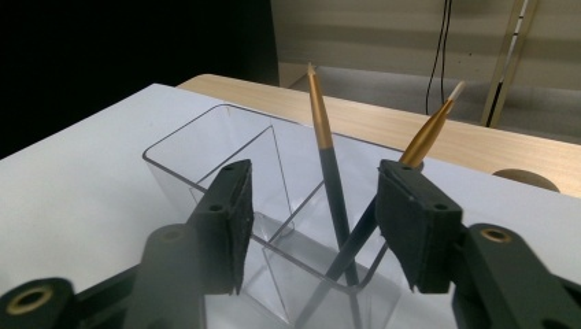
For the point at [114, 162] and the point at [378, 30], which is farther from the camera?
point at [378, 30]
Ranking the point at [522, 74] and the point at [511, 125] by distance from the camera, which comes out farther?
point at [511, 125]
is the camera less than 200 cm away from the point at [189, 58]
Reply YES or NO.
YES.
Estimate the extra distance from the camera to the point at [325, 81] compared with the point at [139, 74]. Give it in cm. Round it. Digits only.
110
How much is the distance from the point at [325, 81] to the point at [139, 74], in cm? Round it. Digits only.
134
